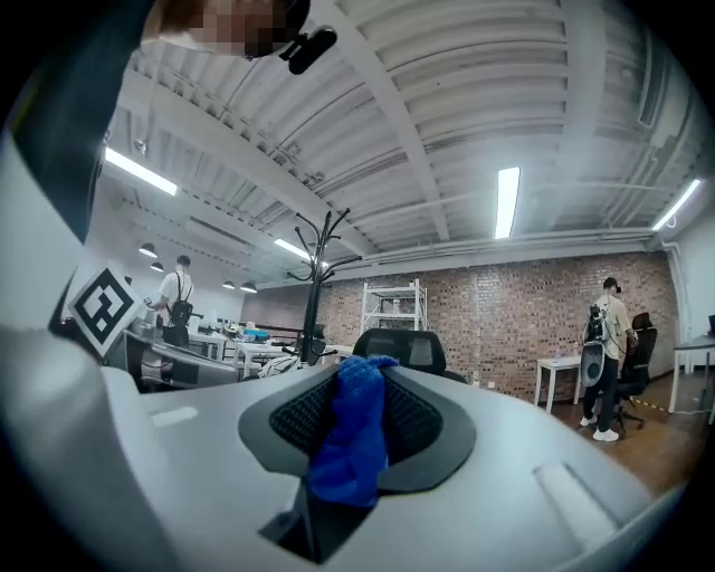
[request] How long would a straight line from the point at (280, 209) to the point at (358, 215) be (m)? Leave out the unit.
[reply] 1.3
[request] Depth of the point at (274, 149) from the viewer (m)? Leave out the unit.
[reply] 1.5
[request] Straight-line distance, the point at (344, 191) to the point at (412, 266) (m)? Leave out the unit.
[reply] 1.9
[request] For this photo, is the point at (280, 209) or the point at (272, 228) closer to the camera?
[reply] point at (280, 209)
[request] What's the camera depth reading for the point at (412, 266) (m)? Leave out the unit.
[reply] 3.2
